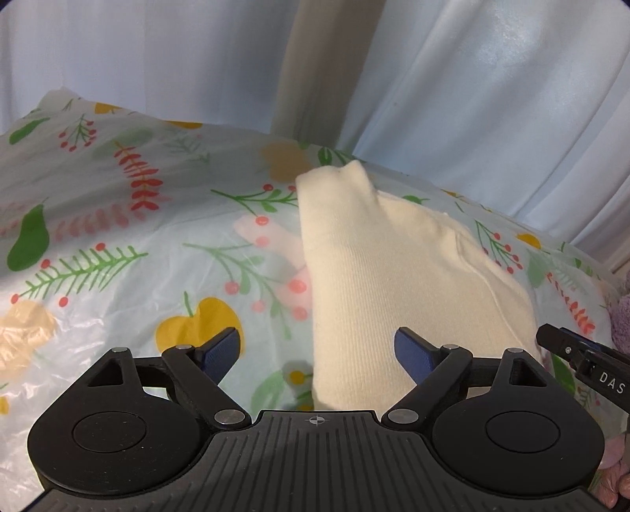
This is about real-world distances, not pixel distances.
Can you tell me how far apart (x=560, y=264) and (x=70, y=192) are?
708 mm

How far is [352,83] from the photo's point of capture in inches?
13.34

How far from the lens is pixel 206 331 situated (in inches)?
7.75

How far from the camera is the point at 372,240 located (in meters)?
0.240

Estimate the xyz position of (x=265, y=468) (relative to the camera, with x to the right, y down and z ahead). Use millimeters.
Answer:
(-10, 39, 45)

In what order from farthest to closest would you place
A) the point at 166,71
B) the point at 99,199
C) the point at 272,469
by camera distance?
1. the point at 166,71
2. the point at 99,199
3. the point at 272,469

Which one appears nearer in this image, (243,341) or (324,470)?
(324,470)

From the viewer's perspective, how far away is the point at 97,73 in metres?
0.302

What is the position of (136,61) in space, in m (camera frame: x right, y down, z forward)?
(-0.265, -0.296, 0.298)

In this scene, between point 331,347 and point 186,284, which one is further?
point 186,284

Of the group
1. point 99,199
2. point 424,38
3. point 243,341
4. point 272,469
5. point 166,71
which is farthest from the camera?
point 166,71

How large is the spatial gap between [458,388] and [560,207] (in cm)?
56.9

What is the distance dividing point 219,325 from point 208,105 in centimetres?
33.1

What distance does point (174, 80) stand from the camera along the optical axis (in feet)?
1.083

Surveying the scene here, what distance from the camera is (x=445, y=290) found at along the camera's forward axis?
218mm

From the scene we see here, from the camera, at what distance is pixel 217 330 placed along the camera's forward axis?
0.656 feet

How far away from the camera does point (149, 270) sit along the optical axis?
8.33 inches

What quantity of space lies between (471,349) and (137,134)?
0.433m

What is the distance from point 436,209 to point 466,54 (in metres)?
0.222

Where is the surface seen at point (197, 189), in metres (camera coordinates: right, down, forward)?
(-0.122, -0.074, 0.280)

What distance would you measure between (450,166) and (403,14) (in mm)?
255

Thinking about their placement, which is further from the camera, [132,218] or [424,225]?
[424,225]

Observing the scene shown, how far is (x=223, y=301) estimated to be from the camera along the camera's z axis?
0.705 ft
